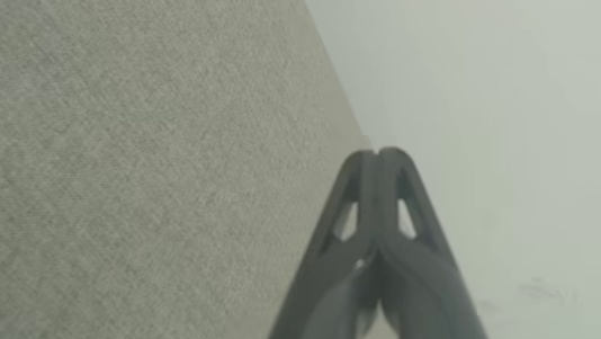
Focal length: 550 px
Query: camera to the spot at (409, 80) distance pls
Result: about 68.8cm
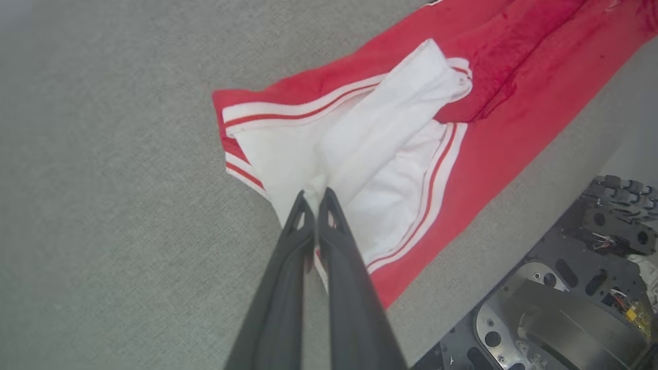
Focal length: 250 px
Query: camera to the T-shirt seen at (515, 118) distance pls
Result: about 21.8cm
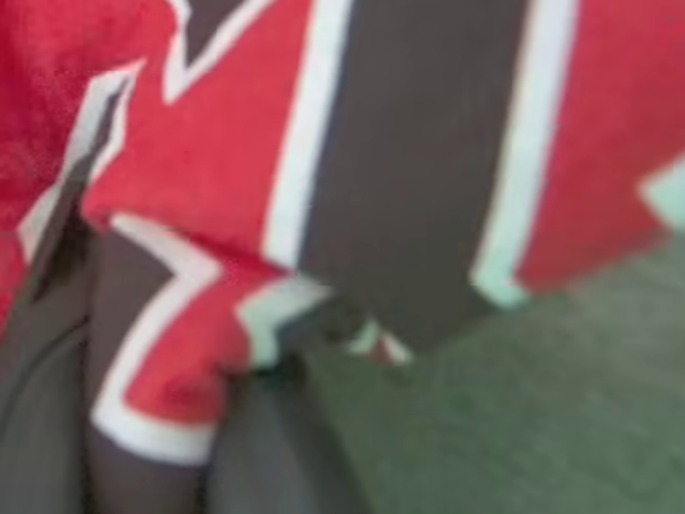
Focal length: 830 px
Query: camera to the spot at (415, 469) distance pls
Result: about 11.5cm
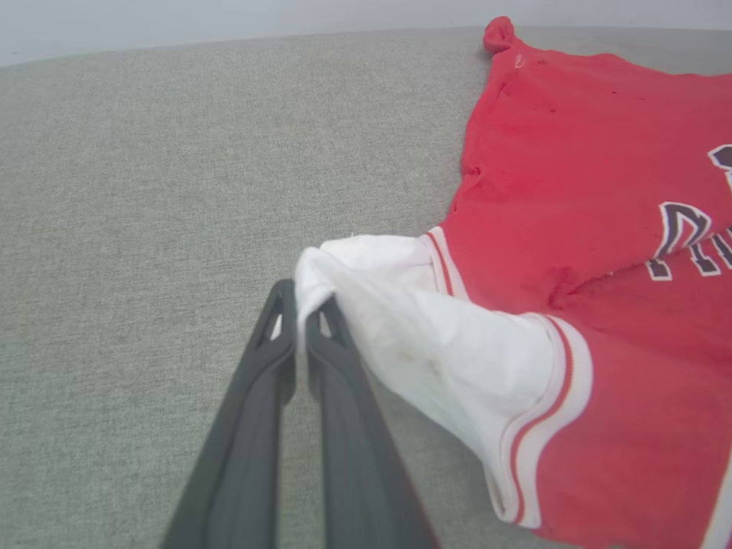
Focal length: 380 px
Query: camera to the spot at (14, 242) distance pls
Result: about 18.6cm
